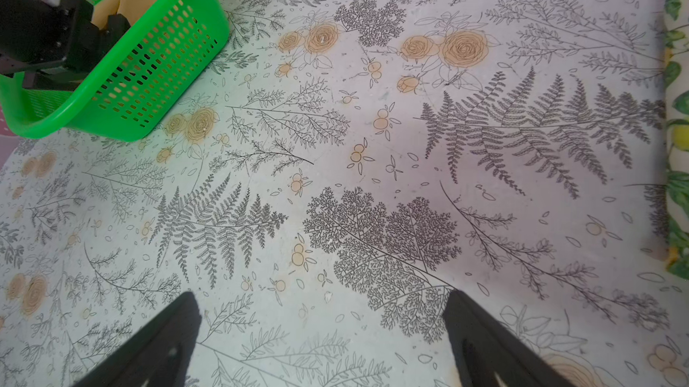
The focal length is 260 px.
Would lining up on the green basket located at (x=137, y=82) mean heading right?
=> no
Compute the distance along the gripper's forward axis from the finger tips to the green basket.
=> 22.2 cm
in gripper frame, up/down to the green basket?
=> 3.6 cm up
